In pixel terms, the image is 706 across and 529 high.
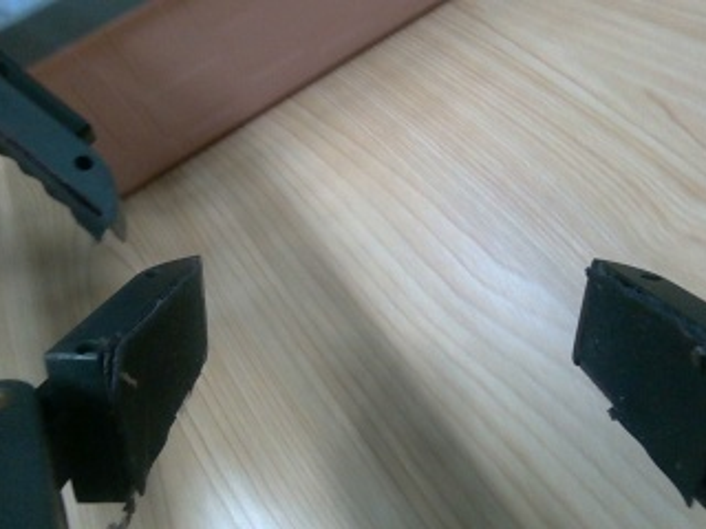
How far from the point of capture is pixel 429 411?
147 millimetres

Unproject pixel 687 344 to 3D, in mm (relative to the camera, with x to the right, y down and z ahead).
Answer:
(47, 11, 68)

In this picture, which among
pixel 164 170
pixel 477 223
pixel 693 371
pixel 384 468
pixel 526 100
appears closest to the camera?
pixel 693 371

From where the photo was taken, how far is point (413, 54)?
0.788 ft

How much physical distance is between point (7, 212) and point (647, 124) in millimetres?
299

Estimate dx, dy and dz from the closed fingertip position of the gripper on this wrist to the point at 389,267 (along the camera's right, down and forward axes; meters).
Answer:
(0.007, -0.005, 0.065)

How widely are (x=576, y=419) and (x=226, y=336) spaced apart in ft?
0.390

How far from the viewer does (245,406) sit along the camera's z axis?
0.161 metres

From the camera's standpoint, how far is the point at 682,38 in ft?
0.677

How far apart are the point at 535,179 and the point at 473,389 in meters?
0.086

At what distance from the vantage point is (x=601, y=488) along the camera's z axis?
0.127m

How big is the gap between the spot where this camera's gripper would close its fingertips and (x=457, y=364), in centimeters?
5.5

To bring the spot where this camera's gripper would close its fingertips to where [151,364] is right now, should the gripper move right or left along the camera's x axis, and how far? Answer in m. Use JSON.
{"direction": "left", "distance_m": 0.036}

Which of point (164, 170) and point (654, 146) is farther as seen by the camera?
point (164, 170)

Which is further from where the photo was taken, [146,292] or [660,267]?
[660,267]

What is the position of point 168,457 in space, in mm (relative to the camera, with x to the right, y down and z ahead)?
(-61, 64, 157)

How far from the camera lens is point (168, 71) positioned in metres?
0.196

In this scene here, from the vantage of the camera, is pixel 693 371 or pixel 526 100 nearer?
pixel 693 371

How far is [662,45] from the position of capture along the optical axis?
0.678 ft

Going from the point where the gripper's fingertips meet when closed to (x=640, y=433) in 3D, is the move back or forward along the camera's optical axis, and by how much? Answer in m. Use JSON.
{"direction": "back", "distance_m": 0.034}

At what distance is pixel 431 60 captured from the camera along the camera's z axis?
234mm

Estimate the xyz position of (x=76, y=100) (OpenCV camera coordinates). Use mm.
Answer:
(-108, -64, 183)

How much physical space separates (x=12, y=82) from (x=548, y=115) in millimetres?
184

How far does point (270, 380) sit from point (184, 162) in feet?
0.417

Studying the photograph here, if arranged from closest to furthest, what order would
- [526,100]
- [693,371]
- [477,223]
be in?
[693,371] → [477,223] → [526,100]

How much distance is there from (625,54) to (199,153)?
199 millimetres

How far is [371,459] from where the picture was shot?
14.3 cm
